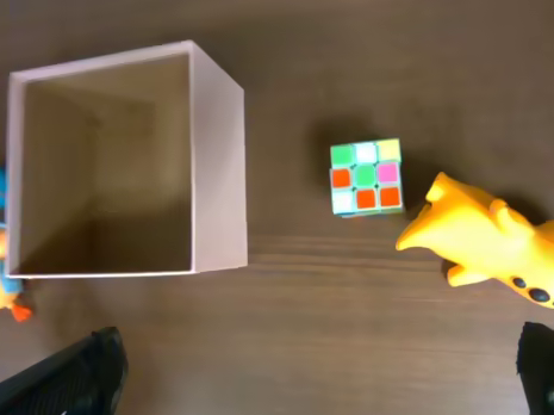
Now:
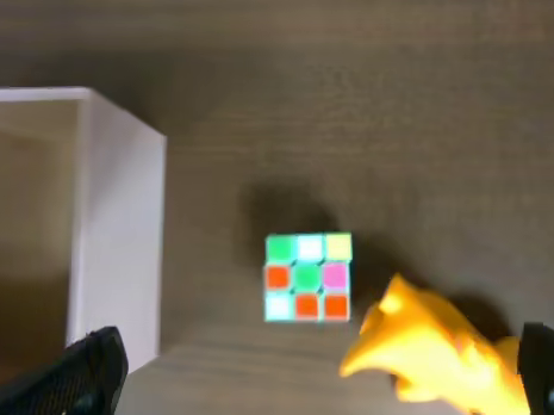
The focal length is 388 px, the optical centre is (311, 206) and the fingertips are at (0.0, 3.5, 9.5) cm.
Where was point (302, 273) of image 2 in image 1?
[361, 173]
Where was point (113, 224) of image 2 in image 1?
[214, 148]
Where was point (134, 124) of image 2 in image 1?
[223, 75]
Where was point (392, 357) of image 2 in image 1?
[439, 237]
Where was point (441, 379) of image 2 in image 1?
[483, 255]
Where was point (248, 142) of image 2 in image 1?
[310, 87]
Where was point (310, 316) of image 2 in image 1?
[369, 207]
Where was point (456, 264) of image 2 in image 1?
[497, 169]
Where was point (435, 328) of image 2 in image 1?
[474, 206]
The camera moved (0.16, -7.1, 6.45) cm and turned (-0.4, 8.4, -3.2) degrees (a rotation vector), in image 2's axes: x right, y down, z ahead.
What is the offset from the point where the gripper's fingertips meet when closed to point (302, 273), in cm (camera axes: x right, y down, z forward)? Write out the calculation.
In image 1: (361, 173)
Lens distortion: small
Without the rotation = (361, 173) rotated by (0.4, -8.4, 3.2) degrees = (306, 172)
Parallax in y = 172 − 273 = -101 px
Pixels from centre = 172 − 206 = -34 px
Depth = (focal length × move down − pixels from centre × move ahead) ÷ parallax = (388 × (-7.1) − (-34) × 6.45) ÷ (-101) = (-2754.8 − (-219.3)) ÷ (-101) = -2535.5 ÷ (-101) = 25.1 cm
Right of the camera = (x − centre x) × depth ÷ focal length = (302 − 311) × 25.1 ÷ 388 = -0.6 cm
Down from the camera = (y − centre y) × depth ÷ focal length = (273 − 206) × 25.1 ÷ 388 = 4.3 cm
Offset = (right, down, depth) − fingertips = (-0.6, 4.3, 25.1) − (0.0, 3.5, 9.5) = (-0.6, 0.8, 15.6) cm
Would the fingertips close on that exact spot? no
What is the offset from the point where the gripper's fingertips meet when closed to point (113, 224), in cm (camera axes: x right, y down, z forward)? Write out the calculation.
In image 1: (214, 148)
Lens distortion: small
Without the rotation = (214, 148) rotated by (0.4, -8.4, 3.2) degrees = (154, 135)
Parallax in y = 135 − 224 = -89 px
Pixels from centre = 135 − 206 = -71 px
Depth = (focal length × move down − pixels from centre × move ahead) ÷ parallax = (388 × (-7.1) − (-71) × 6.45) ÷ (-89) = (-2754.8 − (-457.95)) ÷ (-89) = -2296.85 ÷ (-89) = 25.8 cm
Right of the camera = (x − centre x) × depth ÷ focal length = (113 − 311) × 25.8 ÷ 388 = -13.2 cm
Down from the camera = (y − centre y) × depth ÷ focal length = (224 − 206) × 25.8 ÷ 388 = 1.2 cm
Offset = (right, down, depth) − fingertips = (-13.2, 1.2, 25.8) − (0.0, 3.5, 9.5) = (-13.2, -2.3, 16.3) cm
Would the fingertips close on that exact spot? no
